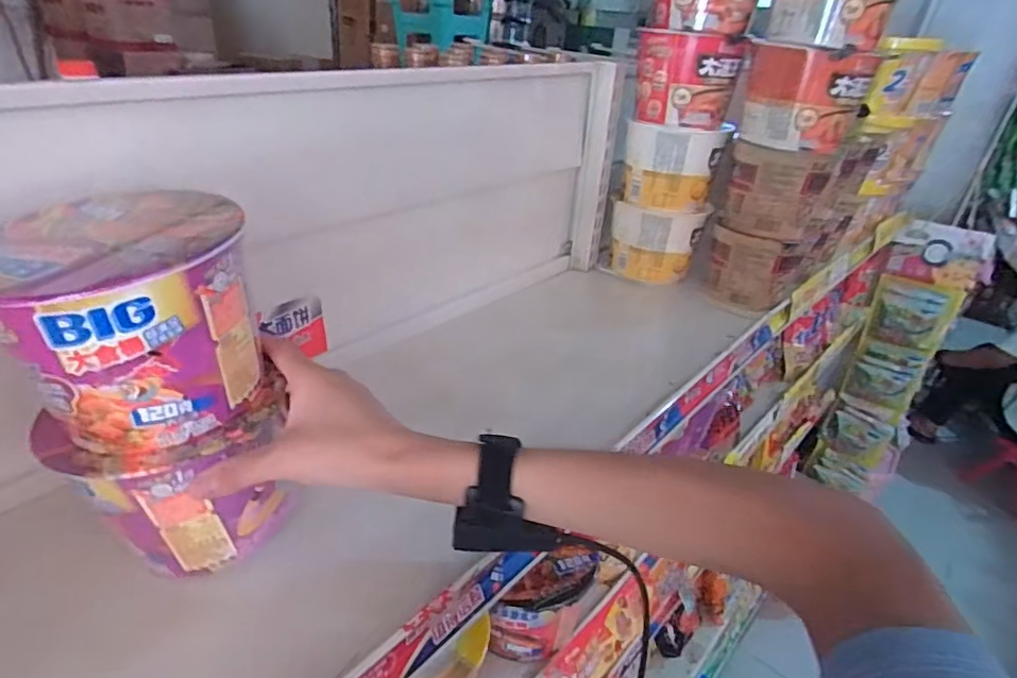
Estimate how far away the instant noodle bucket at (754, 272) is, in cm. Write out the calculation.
Edges: (710, 256), (803, 279)
True size ≈ 13.1 cm
Size in the image = √((803 - 710)² + (279 - 256)²) = 96 px
Focal length ≈ 600 px
Distance from the camera = focal length × true size / size in the image = 600 × 13.1 / 96 = 81.9 cm
